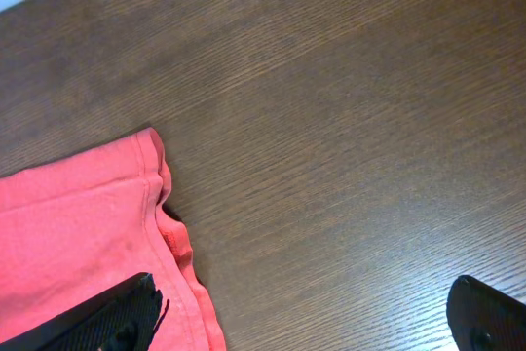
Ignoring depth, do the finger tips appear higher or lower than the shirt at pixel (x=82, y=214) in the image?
lower

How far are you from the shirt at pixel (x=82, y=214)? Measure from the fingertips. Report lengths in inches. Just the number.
9.9

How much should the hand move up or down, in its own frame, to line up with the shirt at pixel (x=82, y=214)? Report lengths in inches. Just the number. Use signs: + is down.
2.8

